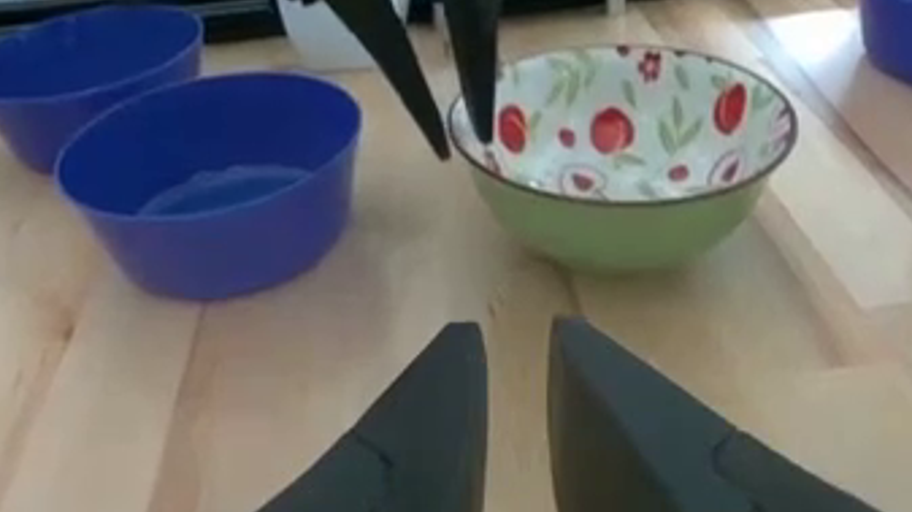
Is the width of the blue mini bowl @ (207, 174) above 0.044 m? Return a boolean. true
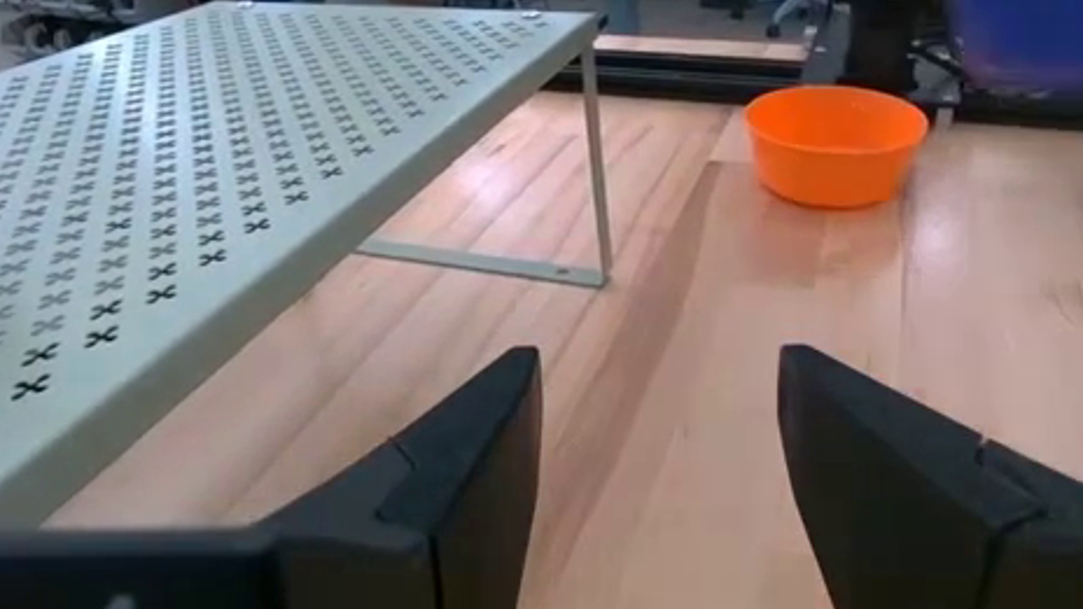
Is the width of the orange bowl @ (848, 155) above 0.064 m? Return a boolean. true
